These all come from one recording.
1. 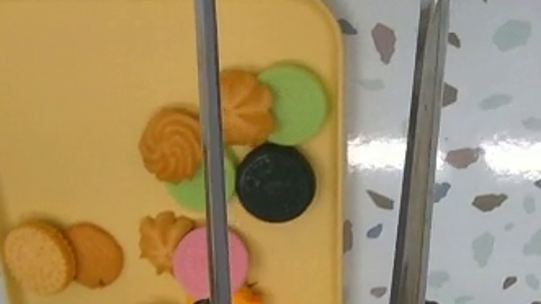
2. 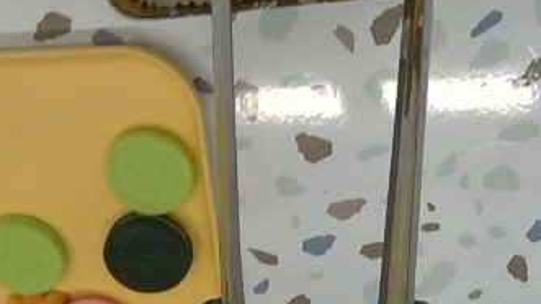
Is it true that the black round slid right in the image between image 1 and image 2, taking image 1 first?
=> no
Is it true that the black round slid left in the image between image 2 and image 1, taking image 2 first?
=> no
